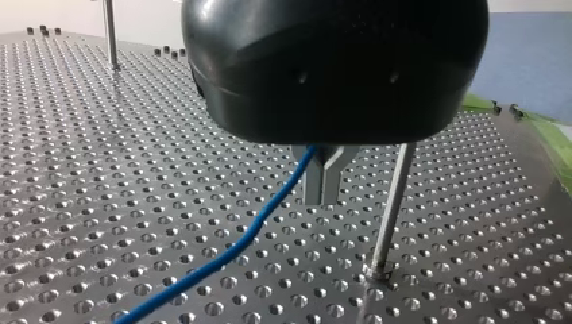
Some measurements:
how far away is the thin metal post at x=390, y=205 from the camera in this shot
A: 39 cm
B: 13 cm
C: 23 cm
C
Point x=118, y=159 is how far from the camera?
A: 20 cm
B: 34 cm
B
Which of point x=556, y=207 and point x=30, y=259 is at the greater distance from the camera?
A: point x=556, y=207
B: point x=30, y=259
A
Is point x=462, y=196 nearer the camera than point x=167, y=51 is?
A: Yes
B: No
A
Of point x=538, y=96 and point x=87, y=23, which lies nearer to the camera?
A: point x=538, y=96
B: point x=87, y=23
A
